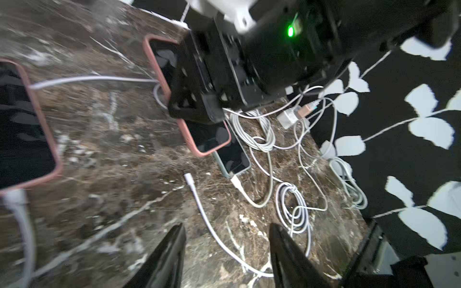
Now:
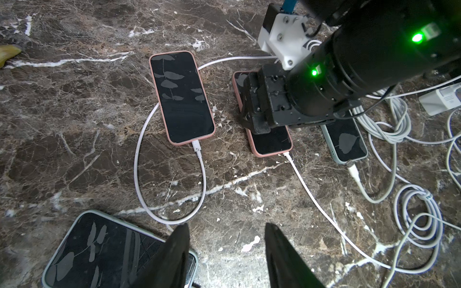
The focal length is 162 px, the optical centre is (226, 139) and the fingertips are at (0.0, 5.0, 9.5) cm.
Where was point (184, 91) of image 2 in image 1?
out of view
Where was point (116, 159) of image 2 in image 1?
out of view
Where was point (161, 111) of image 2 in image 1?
out of view
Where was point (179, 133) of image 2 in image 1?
out of view
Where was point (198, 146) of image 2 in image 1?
[20, 199]
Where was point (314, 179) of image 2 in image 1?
[208, 201]
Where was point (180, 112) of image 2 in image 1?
out of view
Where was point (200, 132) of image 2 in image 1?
[23, 177]
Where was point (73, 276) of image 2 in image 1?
out of view
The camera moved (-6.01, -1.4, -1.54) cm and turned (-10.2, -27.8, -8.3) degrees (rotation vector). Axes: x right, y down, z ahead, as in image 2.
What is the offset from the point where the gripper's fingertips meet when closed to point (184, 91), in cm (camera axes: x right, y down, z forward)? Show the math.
Match in image 1: out of view, so can't triangulate
Depth by eye ≈ 25.8 cm
Right of the camera ≈ -6.7 cm
Down from the camera ≈ -7.2 cm
Offset = (right, down, depth) - fingertips = (-6.7, -7.2, 25.8) - (0.0, 5.0, 9.5) = (-6.7, -12.2, 16.3) cm
Is that point where the fingertips would close? no
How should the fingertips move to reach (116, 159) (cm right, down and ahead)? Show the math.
Match in image 1: out of view, so can't triangulate
Depth by eye ≈ 22.1 cm
Right of the camera ≈ -15.0 cm
Down from the camera ≈ 2.5 cm
Offset = (right, down, depth) - fingertips = (-15.0, 2.5, 22.1) - (0.0, 5.0, 9.5) = (-15.0, -2.5, 12.6) cm
Is that point where the fingertips would close? no
